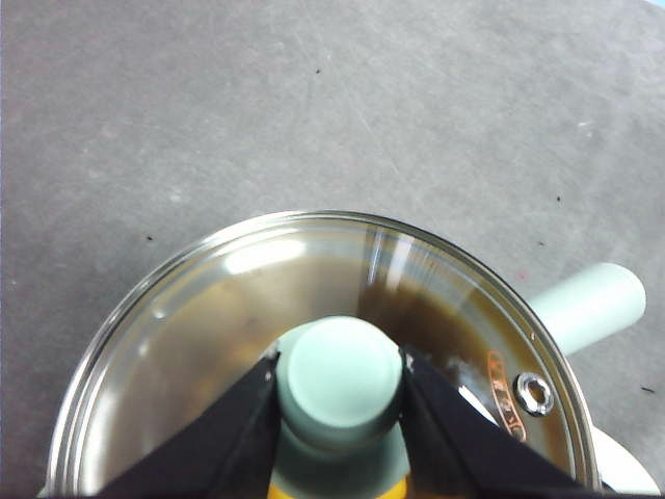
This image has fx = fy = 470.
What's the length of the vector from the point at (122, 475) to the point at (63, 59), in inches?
Looks like 17.4 inches.
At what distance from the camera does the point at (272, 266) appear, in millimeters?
Looks like 175 millimeters.
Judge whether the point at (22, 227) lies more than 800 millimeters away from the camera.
No
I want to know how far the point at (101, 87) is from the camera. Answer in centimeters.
It's about 39.8 centimeters away.
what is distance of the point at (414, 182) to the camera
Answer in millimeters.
That's 388 millimeters.
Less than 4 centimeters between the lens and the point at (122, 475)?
No
